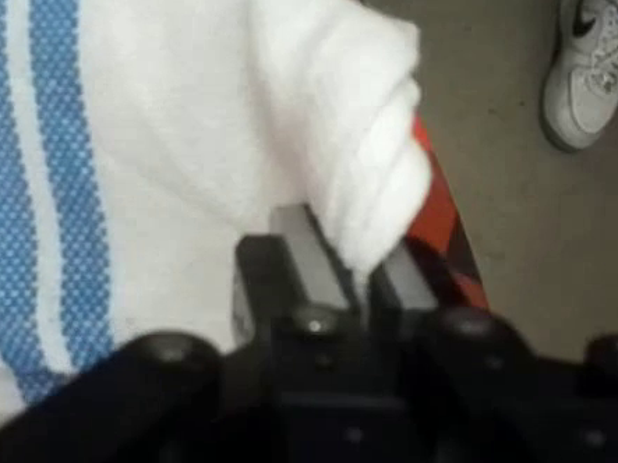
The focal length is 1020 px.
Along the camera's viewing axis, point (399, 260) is 15.4 cm out.
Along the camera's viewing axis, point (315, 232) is 16.0 cm out.
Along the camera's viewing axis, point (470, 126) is 151.5 cm out.
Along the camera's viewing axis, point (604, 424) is 11.0 cm out.
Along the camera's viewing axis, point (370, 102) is 15.6 cm out.
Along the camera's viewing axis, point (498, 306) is 145.3 cm out.
